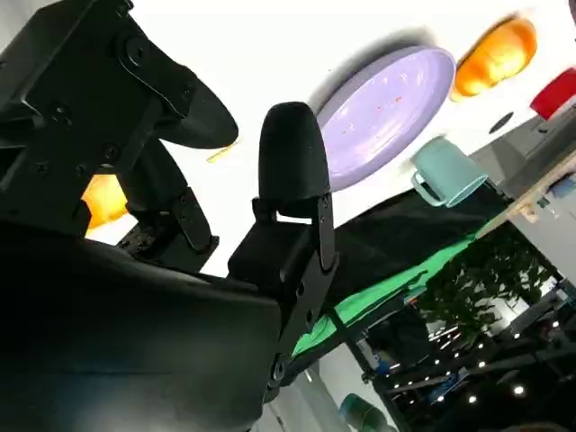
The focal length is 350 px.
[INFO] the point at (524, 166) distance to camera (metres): 1.89
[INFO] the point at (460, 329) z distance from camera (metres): 4.16
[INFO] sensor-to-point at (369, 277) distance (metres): 0.95
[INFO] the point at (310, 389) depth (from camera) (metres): 1.68
